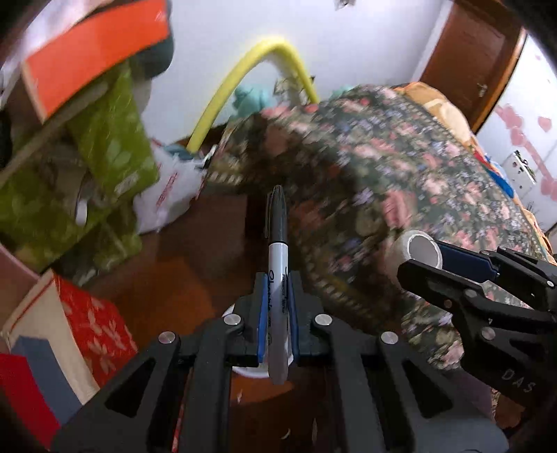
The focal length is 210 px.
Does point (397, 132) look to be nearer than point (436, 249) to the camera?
No

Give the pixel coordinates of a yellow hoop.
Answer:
(251, 66)

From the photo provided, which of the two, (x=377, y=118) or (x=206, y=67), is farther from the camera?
(x=206, y=67)

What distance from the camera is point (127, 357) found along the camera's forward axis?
0.365 metres

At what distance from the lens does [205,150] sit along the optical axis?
0.952m

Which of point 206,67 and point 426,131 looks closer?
point 426,131

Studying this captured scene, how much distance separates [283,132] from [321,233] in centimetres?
18.0

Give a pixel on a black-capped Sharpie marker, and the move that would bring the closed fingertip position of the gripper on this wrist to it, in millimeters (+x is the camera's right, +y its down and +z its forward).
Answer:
(277, 265), offset (0, -11, -7)

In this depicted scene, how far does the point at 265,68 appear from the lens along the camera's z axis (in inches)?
33.10

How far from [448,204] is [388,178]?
0.216 metres

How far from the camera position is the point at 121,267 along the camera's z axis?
1.976 ft

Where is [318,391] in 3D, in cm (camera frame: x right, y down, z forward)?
(12.2, 52.1, 50.9)

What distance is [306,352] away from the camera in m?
0.066

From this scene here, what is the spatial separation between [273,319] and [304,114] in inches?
15.05

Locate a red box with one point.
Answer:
[94, 328]

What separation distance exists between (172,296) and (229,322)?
2.114ft

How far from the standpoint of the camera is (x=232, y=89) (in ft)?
2.591

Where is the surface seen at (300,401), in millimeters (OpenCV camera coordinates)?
(66, 539, 485)

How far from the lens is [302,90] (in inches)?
43.38

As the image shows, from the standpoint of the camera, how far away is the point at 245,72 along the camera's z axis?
76.6cm
